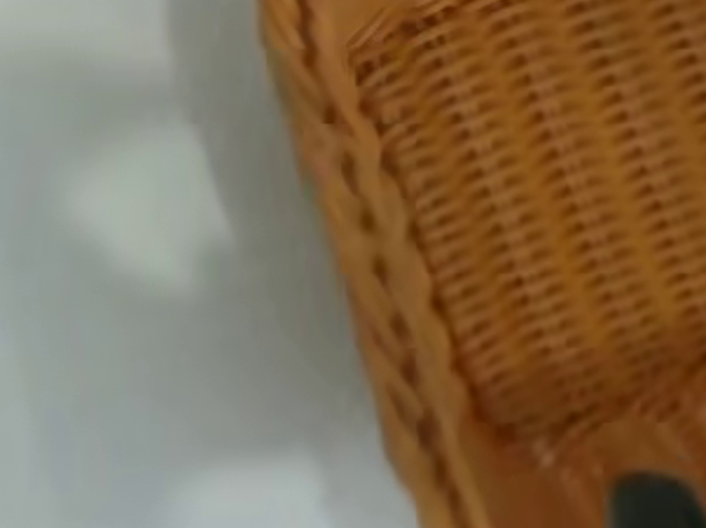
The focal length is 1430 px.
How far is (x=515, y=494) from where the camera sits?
0.385m

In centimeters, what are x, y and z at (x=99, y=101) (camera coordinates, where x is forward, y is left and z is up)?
(39.0, 6.8, 4.4)

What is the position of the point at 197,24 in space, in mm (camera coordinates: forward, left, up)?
(395, 42, 66)

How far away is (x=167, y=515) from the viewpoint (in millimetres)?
401

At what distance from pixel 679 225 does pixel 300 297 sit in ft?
0.370

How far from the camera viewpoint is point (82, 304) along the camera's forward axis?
393 mm

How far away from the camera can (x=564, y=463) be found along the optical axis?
1.312ft

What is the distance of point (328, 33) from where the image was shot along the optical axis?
31.7cm

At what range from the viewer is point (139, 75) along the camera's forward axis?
0.392 metres

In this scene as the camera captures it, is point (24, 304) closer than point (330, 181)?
No

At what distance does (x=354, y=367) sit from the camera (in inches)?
16.19

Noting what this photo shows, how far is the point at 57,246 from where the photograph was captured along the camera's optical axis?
1.280 feet

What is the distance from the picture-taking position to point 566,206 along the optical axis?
40.7cm

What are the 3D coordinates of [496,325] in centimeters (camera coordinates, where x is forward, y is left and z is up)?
(40.5, -4.1, -1.8)

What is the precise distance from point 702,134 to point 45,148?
0.186 meters

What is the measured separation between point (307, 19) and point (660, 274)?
0.152 m

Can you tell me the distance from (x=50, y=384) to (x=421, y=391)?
122 millimetres

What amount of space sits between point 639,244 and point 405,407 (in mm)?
123

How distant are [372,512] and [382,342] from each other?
110 mm
